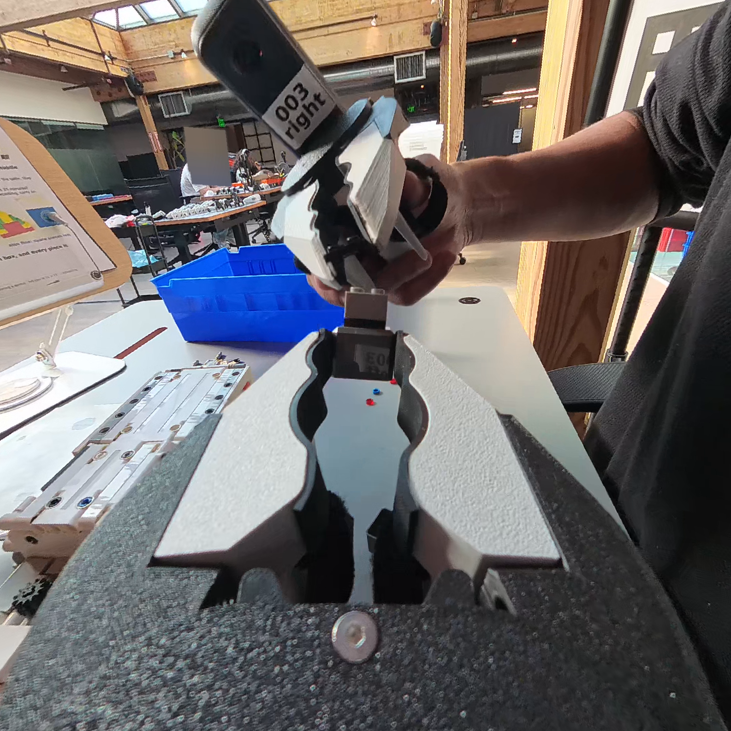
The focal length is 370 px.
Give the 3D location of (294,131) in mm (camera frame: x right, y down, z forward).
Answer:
(-46, -150, 245)

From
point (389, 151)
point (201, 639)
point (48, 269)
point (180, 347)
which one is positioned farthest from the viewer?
point (180, 347)

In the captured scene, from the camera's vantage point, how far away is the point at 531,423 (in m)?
0.34

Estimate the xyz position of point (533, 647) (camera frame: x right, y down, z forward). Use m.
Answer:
(0.022, 0.037, 0.048)

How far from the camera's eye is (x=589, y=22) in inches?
24.04

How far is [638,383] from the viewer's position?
27.7cm

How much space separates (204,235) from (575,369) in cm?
498.5

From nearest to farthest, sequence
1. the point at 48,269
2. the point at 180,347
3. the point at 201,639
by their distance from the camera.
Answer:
the point at 201,639, the point at 48,269, the point at 180,347

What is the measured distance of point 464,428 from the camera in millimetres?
91

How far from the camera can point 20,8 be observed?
4.21 meters

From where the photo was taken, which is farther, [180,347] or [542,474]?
[180,347]

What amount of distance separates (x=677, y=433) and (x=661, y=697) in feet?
0.71

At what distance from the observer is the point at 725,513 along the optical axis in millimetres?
180

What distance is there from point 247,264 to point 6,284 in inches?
14.56

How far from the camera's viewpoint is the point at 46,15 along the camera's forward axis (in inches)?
166.36

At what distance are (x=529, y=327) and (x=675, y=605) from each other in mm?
752

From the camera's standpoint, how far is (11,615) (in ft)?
0.49

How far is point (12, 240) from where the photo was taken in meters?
0.41

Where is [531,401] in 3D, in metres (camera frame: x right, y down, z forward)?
(0.166, 0.037, 0.371)

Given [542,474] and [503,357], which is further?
[503,357]

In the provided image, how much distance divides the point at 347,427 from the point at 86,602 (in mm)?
307

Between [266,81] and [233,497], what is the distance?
24.0cm

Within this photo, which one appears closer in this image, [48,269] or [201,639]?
[201,639]
